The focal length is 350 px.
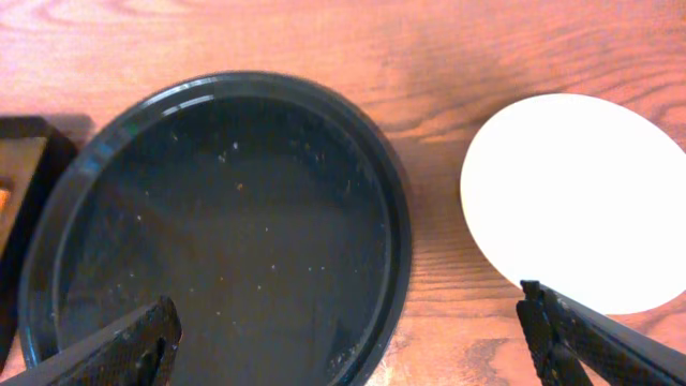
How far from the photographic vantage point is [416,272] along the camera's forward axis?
301 millimetres

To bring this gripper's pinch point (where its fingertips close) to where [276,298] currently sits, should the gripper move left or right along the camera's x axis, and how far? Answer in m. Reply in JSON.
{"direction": "left", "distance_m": 0.056}

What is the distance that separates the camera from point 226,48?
0.417 metres

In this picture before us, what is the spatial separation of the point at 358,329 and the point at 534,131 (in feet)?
0.799

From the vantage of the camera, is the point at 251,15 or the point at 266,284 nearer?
the point at 266,284

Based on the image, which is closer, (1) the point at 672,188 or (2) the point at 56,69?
(1) the point at 672,188

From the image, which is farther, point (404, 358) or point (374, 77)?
point (374, 77)

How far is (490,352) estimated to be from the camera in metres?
0.273

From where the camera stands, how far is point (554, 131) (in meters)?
0.325

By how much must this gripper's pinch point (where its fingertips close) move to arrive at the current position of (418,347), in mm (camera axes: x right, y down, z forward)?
(64, 91, 185)

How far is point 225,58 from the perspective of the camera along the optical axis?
411mm

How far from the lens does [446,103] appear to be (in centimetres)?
35.6

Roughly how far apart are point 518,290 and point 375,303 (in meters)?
0.119

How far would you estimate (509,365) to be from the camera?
0.268m

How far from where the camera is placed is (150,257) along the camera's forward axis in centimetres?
33.0

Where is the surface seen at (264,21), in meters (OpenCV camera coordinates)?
(-0.093, -0.208, 0.425)

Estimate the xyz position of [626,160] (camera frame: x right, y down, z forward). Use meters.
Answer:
(0.257, -0.028, 0.309)

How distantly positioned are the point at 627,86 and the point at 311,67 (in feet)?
1.061

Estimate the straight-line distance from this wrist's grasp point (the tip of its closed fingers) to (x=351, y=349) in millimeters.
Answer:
209

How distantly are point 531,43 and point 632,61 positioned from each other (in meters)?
0.098

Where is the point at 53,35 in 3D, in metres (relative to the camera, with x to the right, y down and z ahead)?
(-0.381, -0.207, 0.458)

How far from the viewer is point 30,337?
0.298m

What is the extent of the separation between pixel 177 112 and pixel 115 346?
1.173ft

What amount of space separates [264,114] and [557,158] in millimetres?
292

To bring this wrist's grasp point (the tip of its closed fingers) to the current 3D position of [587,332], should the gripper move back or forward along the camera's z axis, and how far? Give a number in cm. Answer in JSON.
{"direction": "back", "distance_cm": 2.5}
